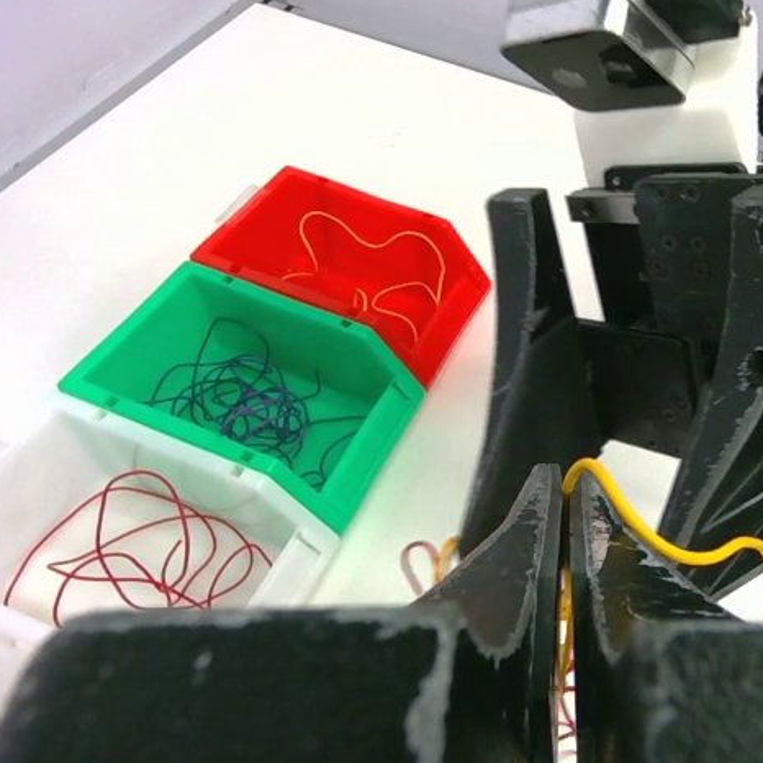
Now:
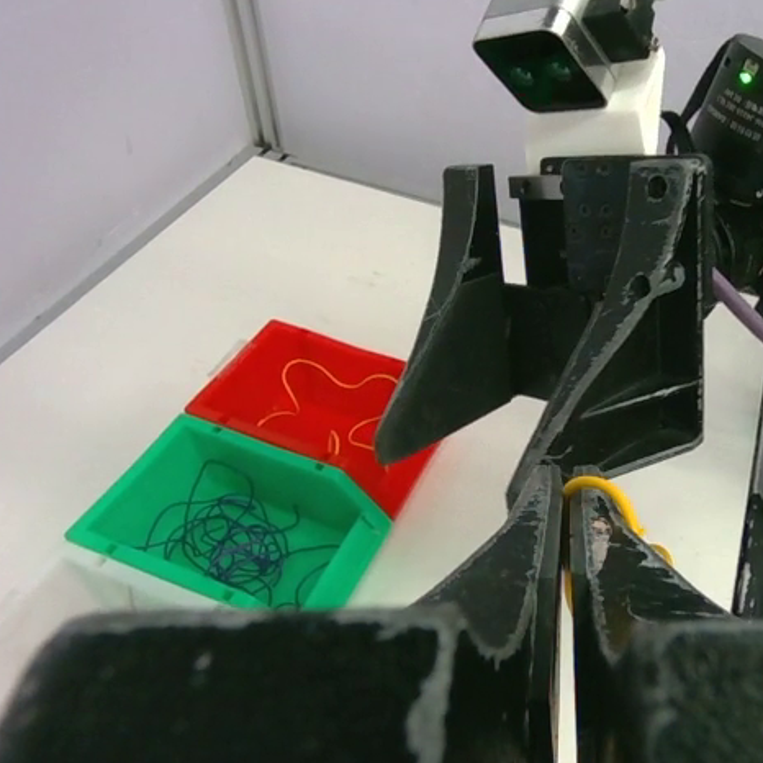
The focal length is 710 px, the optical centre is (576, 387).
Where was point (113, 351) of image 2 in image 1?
[105, 202]
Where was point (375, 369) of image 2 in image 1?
[404, 225]
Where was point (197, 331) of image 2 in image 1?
[199, 185]
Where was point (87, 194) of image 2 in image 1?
[68, 22]
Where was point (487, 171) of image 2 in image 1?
moved
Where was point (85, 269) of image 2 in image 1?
[69, 113]
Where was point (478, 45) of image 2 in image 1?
moved
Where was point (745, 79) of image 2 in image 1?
moved
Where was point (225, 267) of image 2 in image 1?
[227, 119]
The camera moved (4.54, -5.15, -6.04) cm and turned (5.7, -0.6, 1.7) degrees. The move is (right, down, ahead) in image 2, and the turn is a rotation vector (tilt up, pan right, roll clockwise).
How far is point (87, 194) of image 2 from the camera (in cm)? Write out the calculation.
In image 1: (68, 22)
Lens distortion: too large to triangulate
Estimated depth ≈ 72.8 cm
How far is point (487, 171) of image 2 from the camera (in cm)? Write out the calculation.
In image 1: it moved, so can't triangulate
Estimated depth ≈ 27.8 cm
